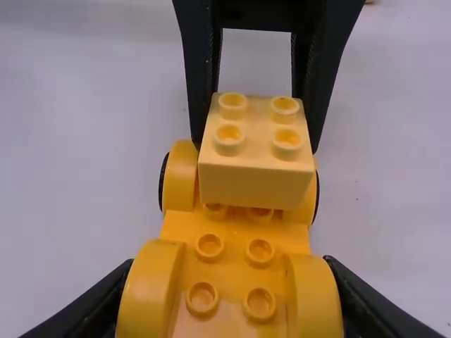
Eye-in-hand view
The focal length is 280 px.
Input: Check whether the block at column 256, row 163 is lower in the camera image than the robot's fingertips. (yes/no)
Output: No.
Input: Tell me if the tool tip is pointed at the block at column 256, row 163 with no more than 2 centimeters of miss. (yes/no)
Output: No.
